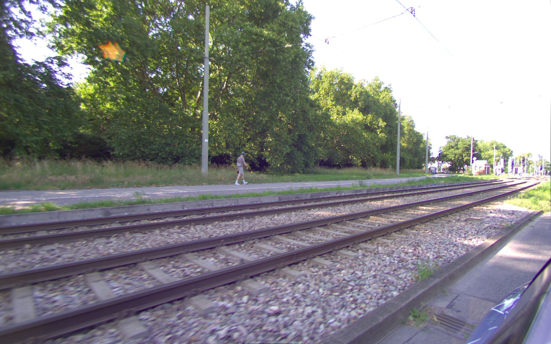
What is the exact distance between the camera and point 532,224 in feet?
26.4

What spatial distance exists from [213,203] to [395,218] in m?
5.53

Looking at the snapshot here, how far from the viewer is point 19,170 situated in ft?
36.3

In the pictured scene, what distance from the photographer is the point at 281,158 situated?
26.5m

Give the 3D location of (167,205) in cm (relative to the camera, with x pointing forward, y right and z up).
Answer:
(819, -300, -101)

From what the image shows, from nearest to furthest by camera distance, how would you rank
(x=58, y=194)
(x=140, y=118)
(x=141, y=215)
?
(x=141, y=215), (x=58, y=194), (x=140, y=118)

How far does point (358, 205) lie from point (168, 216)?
21.1 feet

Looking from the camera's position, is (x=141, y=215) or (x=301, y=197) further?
(x=301, y=197)

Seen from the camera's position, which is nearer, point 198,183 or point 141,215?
point 141,215

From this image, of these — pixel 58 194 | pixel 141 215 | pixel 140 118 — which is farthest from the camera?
pixel 140 118

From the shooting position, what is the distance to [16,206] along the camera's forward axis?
22.6 ft

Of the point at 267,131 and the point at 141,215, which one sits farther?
the point at 267,131

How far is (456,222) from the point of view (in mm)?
7562

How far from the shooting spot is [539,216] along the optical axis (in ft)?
31.0

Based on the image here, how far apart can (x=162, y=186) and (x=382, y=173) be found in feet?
85.1

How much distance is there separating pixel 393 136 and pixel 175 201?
62.3m

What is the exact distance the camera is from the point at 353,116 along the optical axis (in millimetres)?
54027

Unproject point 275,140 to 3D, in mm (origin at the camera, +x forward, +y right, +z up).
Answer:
(26458, 330, 2485)

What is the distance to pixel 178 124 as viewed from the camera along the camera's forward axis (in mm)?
23233

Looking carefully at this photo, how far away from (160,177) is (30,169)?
4.91 m

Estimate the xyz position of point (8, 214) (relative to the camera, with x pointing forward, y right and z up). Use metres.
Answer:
(5.97, -5.51, -0.92)

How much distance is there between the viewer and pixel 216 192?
446 inches

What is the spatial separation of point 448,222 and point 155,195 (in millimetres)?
8969
